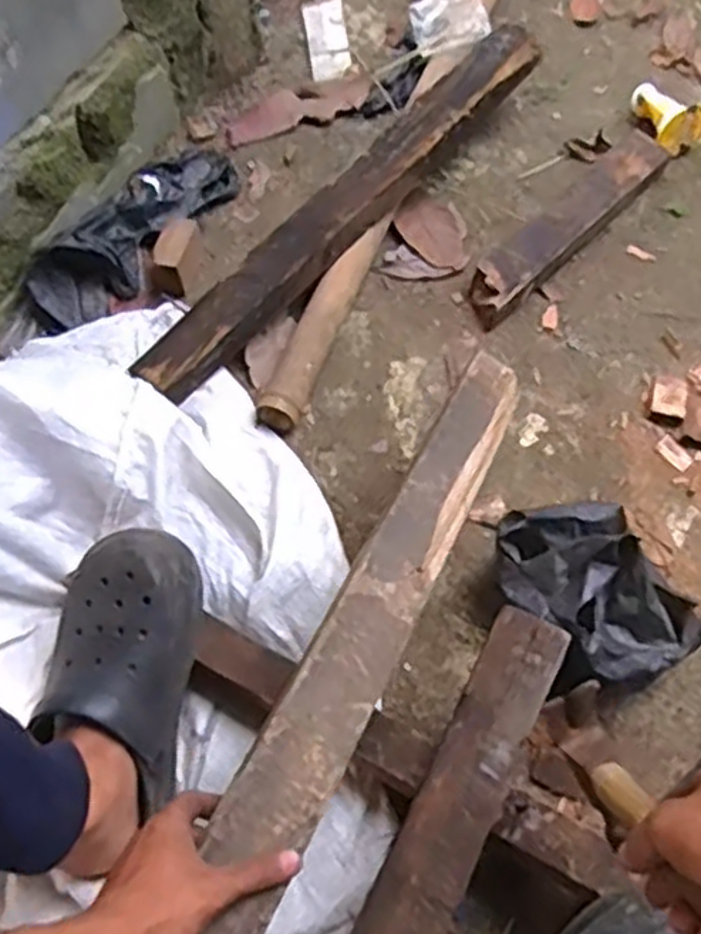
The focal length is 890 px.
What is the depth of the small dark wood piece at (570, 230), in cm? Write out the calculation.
Edges: (473, 311), (656, 144)
Real size ≈ 30.3 cm
Size in pixels = √((656 - 473)² + (311 - 144)²) = 248 px
Depth = focal length · real size / size in pixels = 890 · 30.3 / 248 = 108.7 cm
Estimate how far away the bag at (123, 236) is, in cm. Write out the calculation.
Edges: (33, 316), (230, 159)
Real size ≈ 29.8 cm
Size in pixels = √((230 - 33)² + (316 - 159)²) = 252 px
Depth = focal length · real size / size in pixels = 890 · 29.8 / 252 = 105.2 cm
